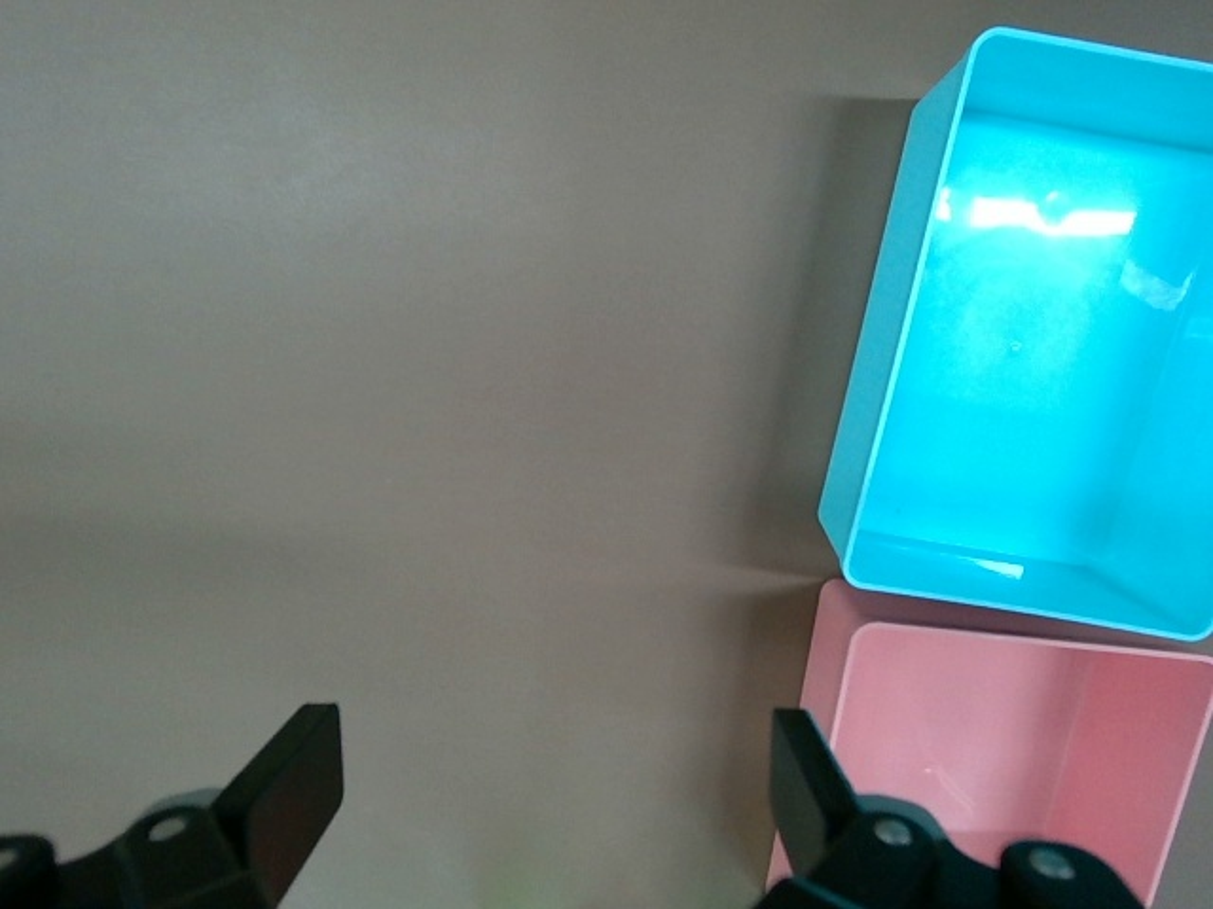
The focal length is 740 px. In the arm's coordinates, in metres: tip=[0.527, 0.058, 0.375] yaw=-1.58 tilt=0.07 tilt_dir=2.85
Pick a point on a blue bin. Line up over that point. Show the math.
Blue bin: pixel (882, 379)
Spot straight below the gripper: (602, 442)
Gap right in the picture ≈ 0.174 m
Gap up in the picture ≈ 0.051 m
Picture right, in the arm's axes = (cos(yaw), sin(yaw)) = (cos(-1.58), sin(-1.58)) = (-0.009, -1.000)
Picture up, in the arm's axes = (-sin(yaw), cos(yaw)) = (1.000, -0.009)
Move = gap right * picture right + gap up * picture up = 0.174 * (-0.009, -1.000) + 0.051 * (1.000, -0.009) = (0.049, -0.174) m
Target = tip + move = (0.527, 0.058) + (0.049, -0.174) = (0.576, -0.116) m
Distance to move = sqrt(0.049^2 + (-0.174)^2) = 0.181 m
Already lined up (within 0.02 m)? 0.181 >= 0.02, so no
